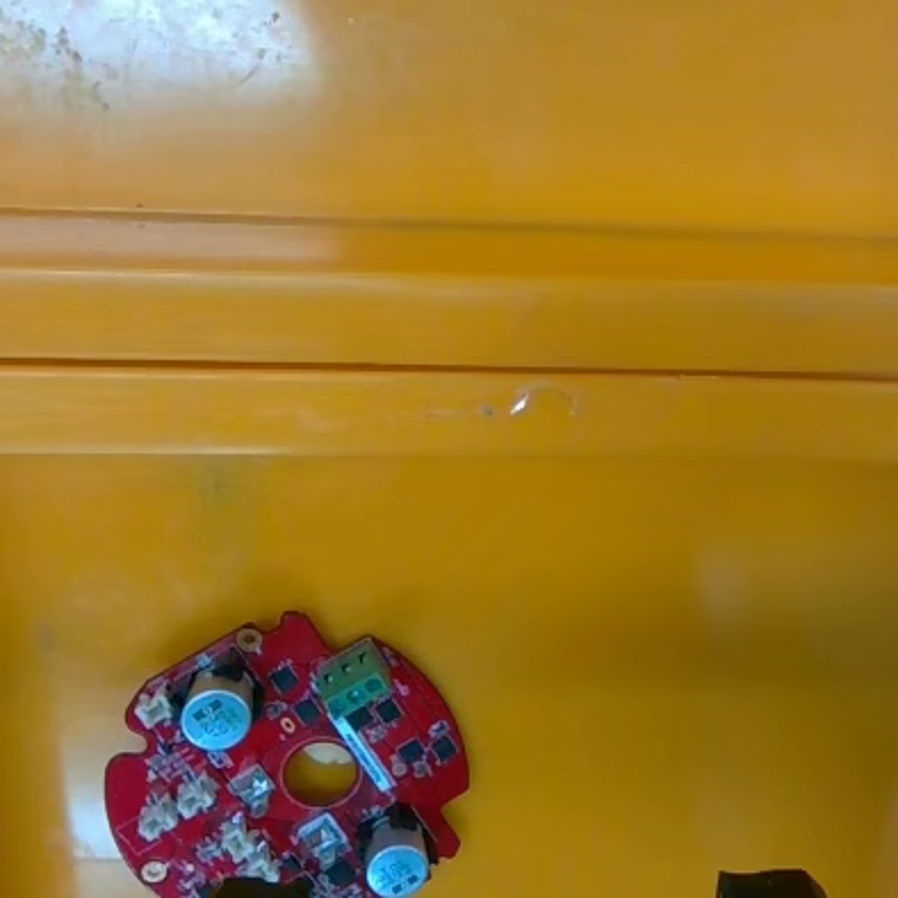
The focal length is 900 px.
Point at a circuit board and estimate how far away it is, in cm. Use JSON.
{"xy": [226, 746], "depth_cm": 21.0}
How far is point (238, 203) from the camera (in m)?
0.197
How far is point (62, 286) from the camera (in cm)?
13.9
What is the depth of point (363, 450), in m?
0.151
